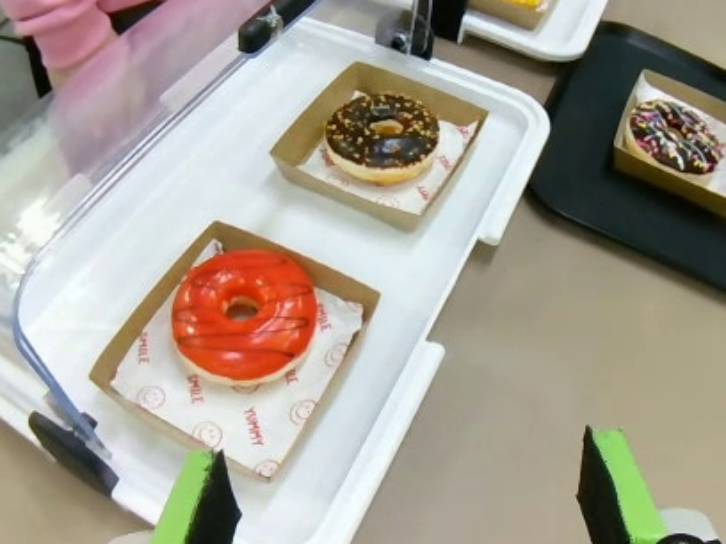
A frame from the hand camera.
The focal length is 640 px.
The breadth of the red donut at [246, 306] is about 9.0 cm.
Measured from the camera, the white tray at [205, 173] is 50.3 cm away.
